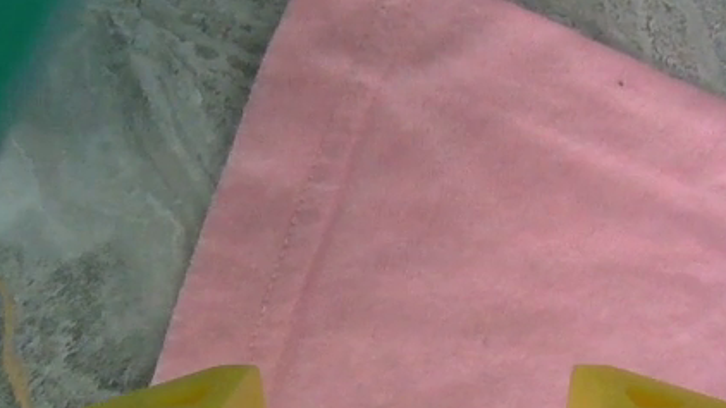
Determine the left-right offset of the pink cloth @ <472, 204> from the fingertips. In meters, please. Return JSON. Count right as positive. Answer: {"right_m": 0.012}
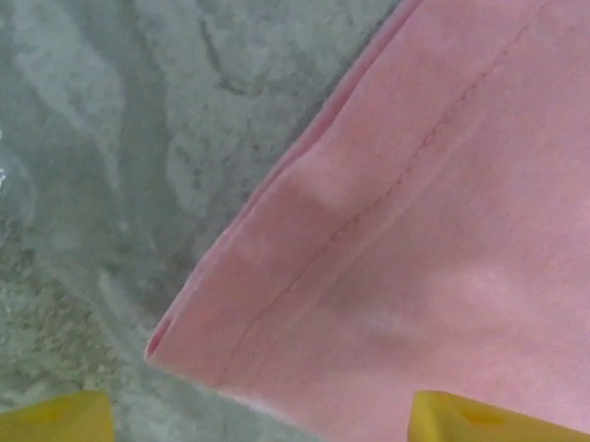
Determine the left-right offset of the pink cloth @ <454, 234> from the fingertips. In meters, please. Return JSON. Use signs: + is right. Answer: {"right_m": 0.037}
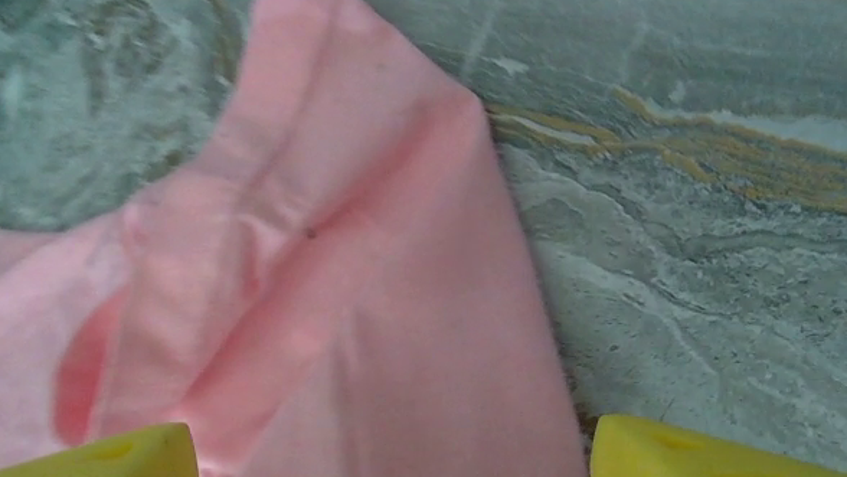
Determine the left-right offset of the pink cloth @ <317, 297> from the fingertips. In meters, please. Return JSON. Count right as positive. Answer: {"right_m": -0.020}
